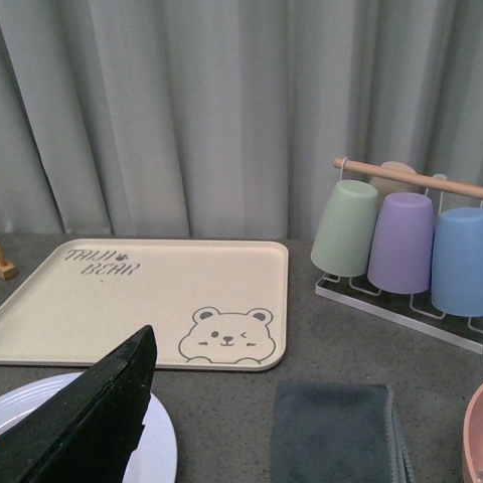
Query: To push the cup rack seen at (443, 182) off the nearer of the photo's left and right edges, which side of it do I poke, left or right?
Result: left
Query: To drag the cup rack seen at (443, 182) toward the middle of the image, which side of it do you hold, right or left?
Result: left
